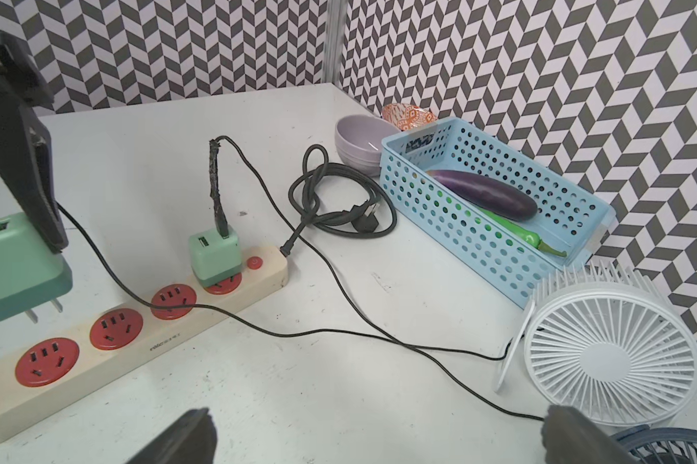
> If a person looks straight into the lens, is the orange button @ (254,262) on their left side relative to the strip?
yes
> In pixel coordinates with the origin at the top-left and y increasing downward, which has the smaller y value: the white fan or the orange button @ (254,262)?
the orange button
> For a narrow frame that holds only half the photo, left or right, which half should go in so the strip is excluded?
right
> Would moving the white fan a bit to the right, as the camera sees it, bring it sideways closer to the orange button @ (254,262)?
no
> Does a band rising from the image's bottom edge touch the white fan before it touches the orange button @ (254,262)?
yes
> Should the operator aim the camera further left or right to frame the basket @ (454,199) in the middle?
right
